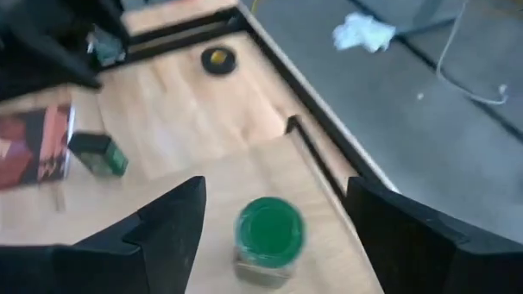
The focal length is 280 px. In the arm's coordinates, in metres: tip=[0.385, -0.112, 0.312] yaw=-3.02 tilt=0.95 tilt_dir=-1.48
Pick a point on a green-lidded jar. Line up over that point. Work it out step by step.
Green-lidded jar: pixel (267, 229)
Where the gripper would land: (264, 238)
Gap right in the picture: about 0.003 m
Gap up in the picture: about 0.005 m
Picture right, in the arm's axes = (cos(yaw), sin(yaw)) = (cos(-3.02), sin(-3.02)) = (-0.993, -0.121)
Picture up, in the arm's axes = (-sin(yaw), cos(yaw)) = (0.121, -0.993)
Move = gap right * picture right + gap up * picture up = 0.003 * (-0.993, -0.121) + 0.005 * (0.121, -0.993) = (-0.002, -0.005) m
Target = tip + move = (0.385, -0.112) + (-0.002, -0.005) = (0.383, -0.117) m
Length of the move = sqrt((-0.002)^2 + (-0.005)^2) = 0.005 m
Lined up before the move (within 0.02 m)? 0.005 < 0.02, so yes
